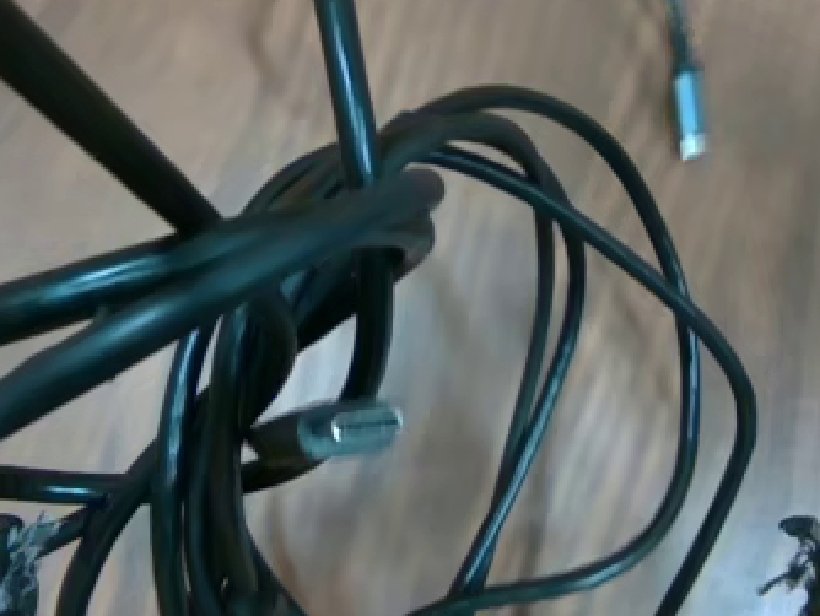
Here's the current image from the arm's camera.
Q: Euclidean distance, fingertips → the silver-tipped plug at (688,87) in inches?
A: 9.2 inches
